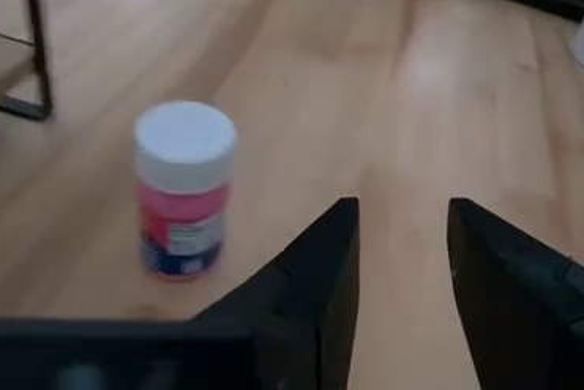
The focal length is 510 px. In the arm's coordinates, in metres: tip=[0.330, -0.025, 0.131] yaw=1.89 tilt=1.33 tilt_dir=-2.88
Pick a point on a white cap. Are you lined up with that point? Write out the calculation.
White cap: at (187, 133)
Going straight down, the gripper lands: below the picture
Error right in the picture ≈ -0.068 m
Error up in the picture ≈ 0.085 m
Picture right, in the arm's axes = (cos(yaw), sin(yaw)) = (cos(1.89), sin(1.89)) = (-0.314, 0.949)
Picture up, in the arm's axes = (-sin(yaw), cos(yaw)) = (-0.949, -0.314)
Move = error right × picture right + error up × picture up = -0.068 × (-0.314, 0.949) + 0.085 × (-0.949, -0.314) = (-0.059, -0.091) m
New position = tip + move = (0.330, -0.025) + (-0.059, -0.091) = (0.271, -0.116) m
Length of the move = √((-0.059)² + (-0.091)²) = 0.108 m
Lined up (within 0.02 m)? 0.108 ≥ 0.02, so no
